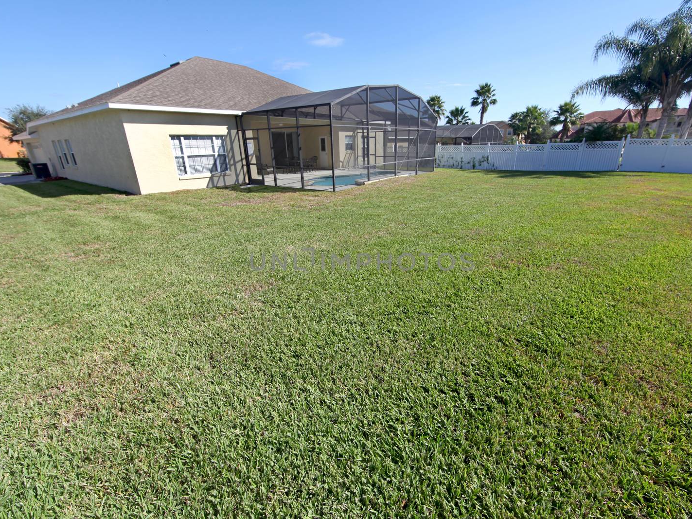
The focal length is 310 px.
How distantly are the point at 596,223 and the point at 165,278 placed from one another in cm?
851

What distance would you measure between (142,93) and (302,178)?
6.42 meters

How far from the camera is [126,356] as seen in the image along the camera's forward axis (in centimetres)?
295

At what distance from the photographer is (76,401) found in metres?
2.48

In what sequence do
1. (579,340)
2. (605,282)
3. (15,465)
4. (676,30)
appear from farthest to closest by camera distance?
(676,30) → (605,282) → (579,340) → (15,465)

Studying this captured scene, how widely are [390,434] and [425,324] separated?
1.31 meters

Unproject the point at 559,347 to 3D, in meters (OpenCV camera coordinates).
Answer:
(1.97, 0.80, 2.74)

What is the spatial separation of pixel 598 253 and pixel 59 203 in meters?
14.8

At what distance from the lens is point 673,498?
1568mm

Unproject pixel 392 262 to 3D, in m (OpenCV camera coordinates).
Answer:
(0.74, 0.04, 4.84)

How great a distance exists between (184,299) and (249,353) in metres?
1.57

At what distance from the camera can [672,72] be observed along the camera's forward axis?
14972 mm

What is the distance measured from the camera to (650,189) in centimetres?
1024

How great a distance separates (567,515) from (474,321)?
176 cm

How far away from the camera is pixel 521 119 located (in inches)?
1386

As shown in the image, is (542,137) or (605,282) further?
(542,137)

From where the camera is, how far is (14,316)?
371cm

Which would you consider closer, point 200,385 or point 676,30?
point 200,385

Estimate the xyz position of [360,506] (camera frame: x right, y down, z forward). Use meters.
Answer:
(0.08, 1.32, 1.66)

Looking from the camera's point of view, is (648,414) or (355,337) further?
(355,337)

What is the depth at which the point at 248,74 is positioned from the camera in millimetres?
18216

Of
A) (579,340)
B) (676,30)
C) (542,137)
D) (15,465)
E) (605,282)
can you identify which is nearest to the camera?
(15,465)

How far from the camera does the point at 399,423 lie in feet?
6.97
